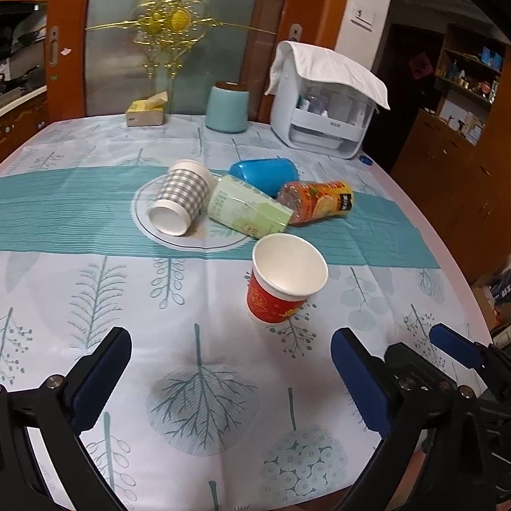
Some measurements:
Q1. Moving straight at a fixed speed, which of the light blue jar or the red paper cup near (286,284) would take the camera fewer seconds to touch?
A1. The red paper cup

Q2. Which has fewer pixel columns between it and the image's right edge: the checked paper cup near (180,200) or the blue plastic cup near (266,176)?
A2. The blue plastic cup

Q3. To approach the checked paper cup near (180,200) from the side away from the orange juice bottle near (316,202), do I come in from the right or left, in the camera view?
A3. Left

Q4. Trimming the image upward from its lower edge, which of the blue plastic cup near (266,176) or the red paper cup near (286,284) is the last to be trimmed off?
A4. The blue plastic cup

